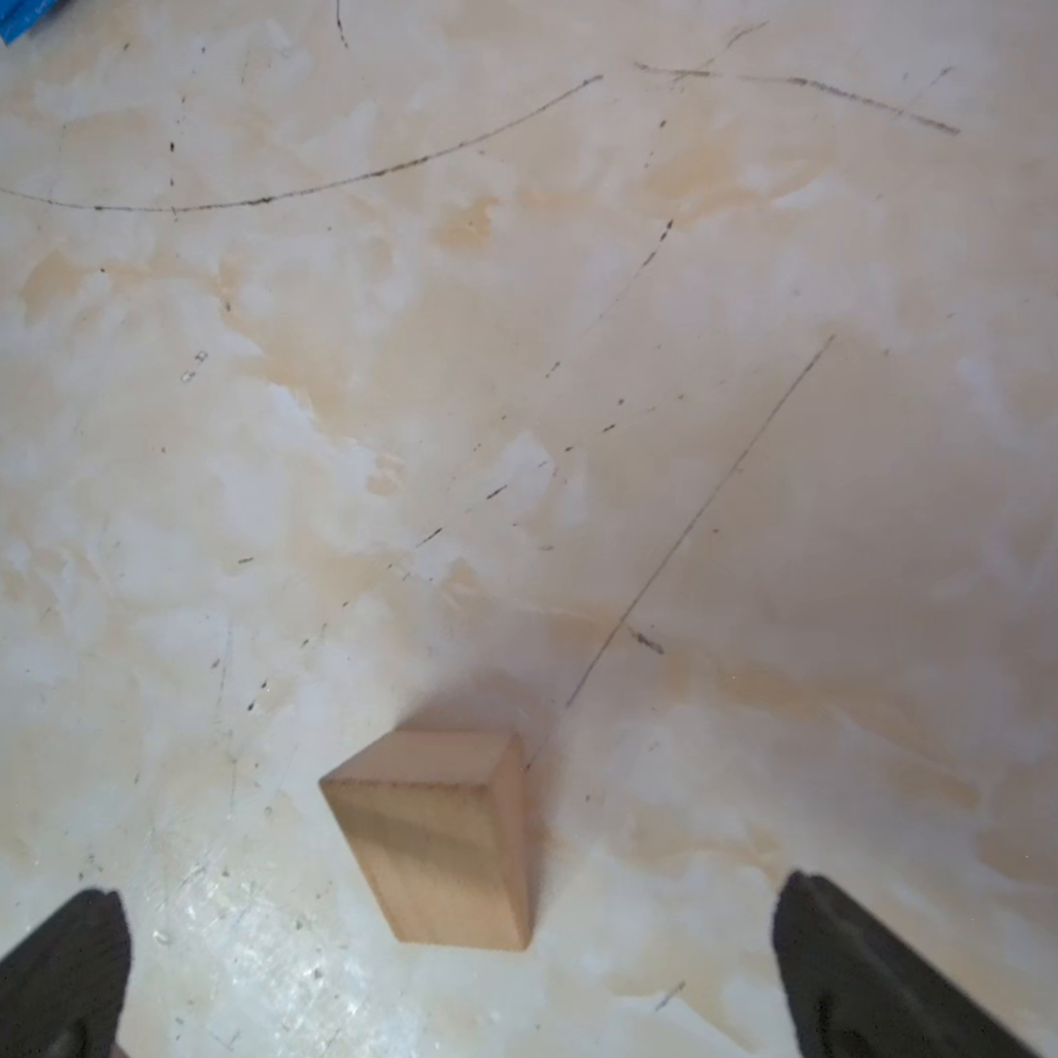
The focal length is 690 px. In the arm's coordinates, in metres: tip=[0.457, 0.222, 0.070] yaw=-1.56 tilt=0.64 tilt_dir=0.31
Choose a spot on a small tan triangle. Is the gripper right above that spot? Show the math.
Small tan triangle: pixel (435, 844)
Spot straight below the gripper: (488, 854)
Offset right in the picture ≈ -0.010 m
Offset up in the picture ≈ 0.001 m
Picture right, in the arm's axes = (cos(yaw), sin(yaw)) = (cos(-1.56), sin(-1.56)) = (0.011, -1.000)
Picture up, in the arm's axes = (-sin(yaw), cos(yaw)) = (1.000, 0.011)
Move = offset right × picture right + offset up × picture up = -0.010 × (0.011, -1.000) + 0.001 × (1.000, 0.011) = (0.001, 0.010) m
Target = tip + move = (0.457, 0.222) + (0.001, 0.010) = (0.458, 0.232) m
Distance to move = √(0.001² + 0.010²) = 0.010 m
Lined up (within 0.02 m)? 0.010 < 0.02, so yes
